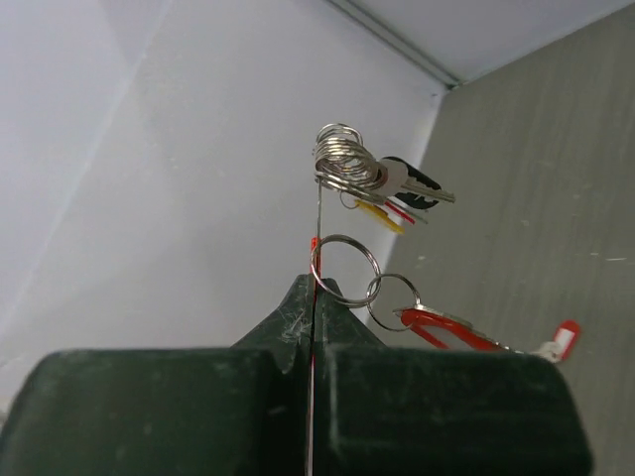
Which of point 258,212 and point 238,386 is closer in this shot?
point 238,386

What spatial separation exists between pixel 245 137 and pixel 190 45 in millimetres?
187

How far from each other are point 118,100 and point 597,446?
796 millimetres

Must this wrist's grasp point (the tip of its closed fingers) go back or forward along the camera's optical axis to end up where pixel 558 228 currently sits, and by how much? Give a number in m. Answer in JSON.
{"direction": "forward", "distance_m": 0.345}

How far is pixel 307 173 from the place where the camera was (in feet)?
2.548

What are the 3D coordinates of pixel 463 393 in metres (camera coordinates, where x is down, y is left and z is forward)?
(0.013, -0.012, 0.033)

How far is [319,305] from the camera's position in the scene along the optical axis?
0.109 meters

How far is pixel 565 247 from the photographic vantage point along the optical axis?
47.7 cm

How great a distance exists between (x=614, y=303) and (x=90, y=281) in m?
0.723

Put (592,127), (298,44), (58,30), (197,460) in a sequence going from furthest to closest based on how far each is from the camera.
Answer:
1. (298,44)
2. (58,30)
3. (592,127)
4. (197,460)

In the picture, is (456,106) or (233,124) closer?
(233,124)

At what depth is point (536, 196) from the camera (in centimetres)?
54.5

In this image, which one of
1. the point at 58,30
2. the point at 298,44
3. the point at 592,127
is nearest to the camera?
the point at 592,127

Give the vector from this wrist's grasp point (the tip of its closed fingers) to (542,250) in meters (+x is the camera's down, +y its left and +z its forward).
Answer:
(-0.003, -0.295, 0.353)

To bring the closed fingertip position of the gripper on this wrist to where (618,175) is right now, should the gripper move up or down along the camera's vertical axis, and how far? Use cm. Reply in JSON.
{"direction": "up", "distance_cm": 9.3}

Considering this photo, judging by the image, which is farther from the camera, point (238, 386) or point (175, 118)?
point (175, 118)

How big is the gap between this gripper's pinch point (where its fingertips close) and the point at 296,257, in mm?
619

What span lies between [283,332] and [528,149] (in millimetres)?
624

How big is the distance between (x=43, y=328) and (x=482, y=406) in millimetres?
740

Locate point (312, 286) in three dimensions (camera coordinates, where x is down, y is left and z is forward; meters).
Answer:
(0.015, 0.002, 0.129)

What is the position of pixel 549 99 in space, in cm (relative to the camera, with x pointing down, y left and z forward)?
(-21.7, -35.8, 59.4)

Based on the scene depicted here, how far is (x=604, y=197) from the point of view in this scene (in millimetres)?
457

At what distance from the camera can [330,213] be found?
795 mm

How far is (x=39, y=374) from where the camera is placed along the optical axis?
34 mm

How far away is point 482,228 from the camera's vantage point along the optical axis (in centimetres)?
61.1

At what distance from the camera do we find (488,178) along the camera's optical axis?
645 millimetres

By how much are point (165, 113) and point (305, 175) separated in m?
0.277
